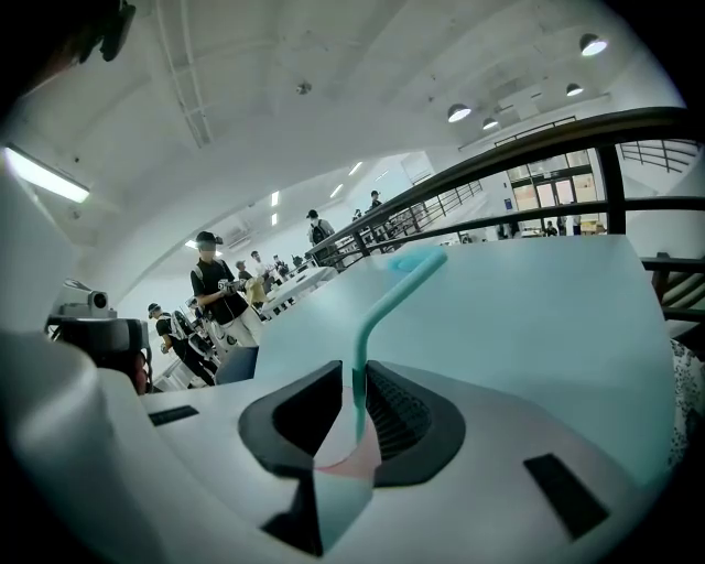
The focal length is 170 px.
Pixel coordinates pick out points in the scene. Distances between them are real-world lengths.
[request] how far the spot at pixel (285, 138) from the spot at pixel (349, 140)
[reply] 1.25 m
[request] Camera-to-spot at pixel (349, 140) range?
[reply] 2.70 m
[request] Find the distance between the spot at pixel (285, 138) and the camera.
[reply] 2.15 m
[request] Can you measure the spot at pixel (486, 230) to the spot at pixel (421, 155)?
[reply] 3.80 m
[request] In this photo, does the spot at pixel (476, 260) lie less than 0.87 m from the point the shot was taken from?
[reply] yes
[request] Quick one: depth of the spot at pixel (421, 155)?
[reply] 4.13 m
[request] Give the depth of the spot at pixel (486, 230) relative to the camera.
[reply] 5.27 m
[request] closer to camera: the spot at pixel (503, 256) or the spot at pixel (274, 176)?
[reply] the spot at pixel (503, 256)
